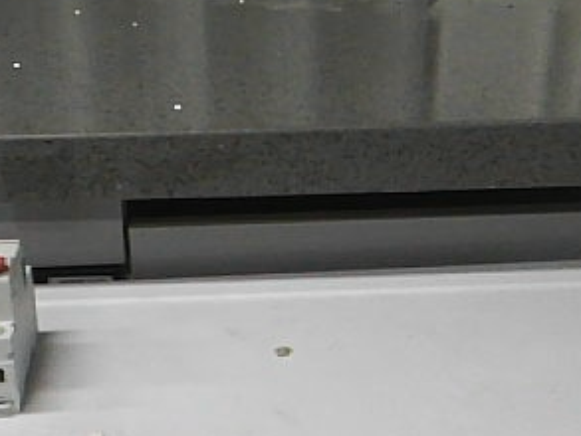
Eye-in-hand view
camera-to-spot at pixel x=330, y=379 distance	0.492 metres
nearest to cam (the spot at pixel x=181, y=258|the spot at pixel x=157, y=385)	the spot at pixel x=157, y=385
range to the spot at pixel x=112, y=393	0.476 metres
measured distance the spot at pixel x=157, y=385 to the spot at pixel x=417, y=371	0.132 metres
